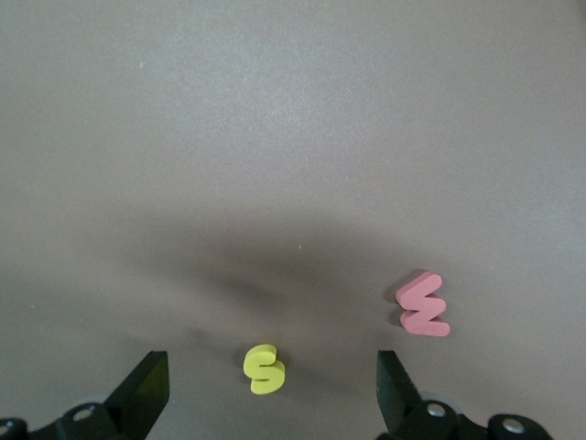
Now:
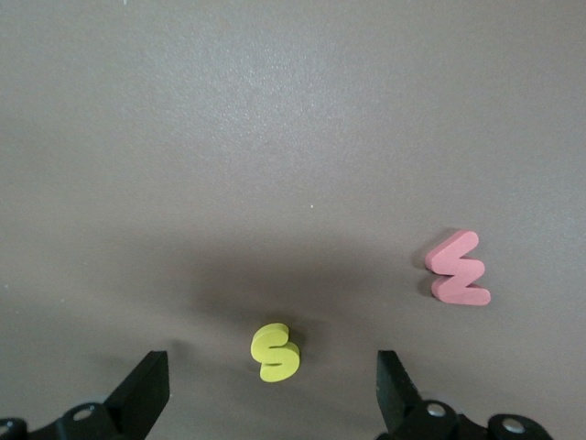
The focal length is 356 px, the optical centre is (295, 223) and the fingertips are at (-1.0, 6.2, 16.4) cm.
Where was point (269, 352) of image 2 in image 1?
[259, 370]
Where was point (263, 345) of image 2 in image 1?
[254, 364]
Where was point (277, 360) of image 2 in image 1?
[266, 376]
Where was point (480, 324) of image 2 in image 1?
[440, 352]
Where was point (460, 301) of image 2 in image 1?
[423, 332]
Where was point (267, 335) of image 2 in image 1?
[258, 356]
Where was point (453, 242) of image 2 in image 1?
[420, 282]
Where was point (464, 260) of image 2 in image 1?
[429, 298]
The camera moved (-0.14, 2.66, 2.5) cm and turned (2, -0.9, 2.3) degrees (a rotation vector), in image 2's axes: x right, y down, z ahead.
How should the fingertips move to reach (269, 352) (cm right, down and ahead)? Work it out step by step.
In image 1: (259, 370)
Lens distortion: small
With the camera's turn undone = (259, 370) rotated by (-2, 0.9, -2.3) degrees = (270, 386)
Disparity in y = 386 - 352 = 34 px
Pixels from centre = 386 - 223 = 163 px
Depth = (focal length × move down - pixels from centre × move ahead) / disparity = (356 × 2.66 - 163 × 2.5) / 34 = (946.96 - 407.5) / 34 = 539.46 / 34 = 15.9 cm
Right of the camera = (x - centre x) × depth / focal length = (269 - 295) × 15.9 / 356 = -1.2 cm
Down from the camera = (y - centre y) × depth / focal length = (352 - 223) × 15.9 / 356 = 5.8 cm
From the fingertips = (right, down, depth) - fingertips = (-1.2, 5.8, 15.9) - (-1.0, 6.2, 16.4) = (-0.2, -0.4, -0.5) cm
Would closing now pinch that exact spot? yes
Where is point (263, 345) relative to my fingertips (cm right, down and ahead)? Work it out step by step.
In image 1: (254, 364)
Lens distortion: small
With the camera's turn undone = (254, 364) rotated by (-2, 0.9, -2.3) degrees = (265, 380)
Disparity in y = 380 - 345 = 35 px
Pixels from centre = 380 - 223 = 157 px
Depth = (focal length × move down - pixels from centre × move ahead) / disparity = (356 × 2.66 - 157 × 2.5) / 35 = (946.96 - 392.5) / 35 = 554.46 / 35 = 15.8 cm
Right of the camera = (x - centre x) × depth / focal length = (263 - 295) × 15.8 / 356 = -1.4 cm
Down from the camera = (y - centre y) × depth / focal length = (345 - 223) × 15.8 / 356 = 5.4 cm
From the fingertips = (right, down, depth) - fingertips = (-1.4, 5.4, 15.8) - (-1.0, 6.2, 16.4) = (-0.4, -0.8, -0.6) cm
Would closing now pinch that exact spot? yes
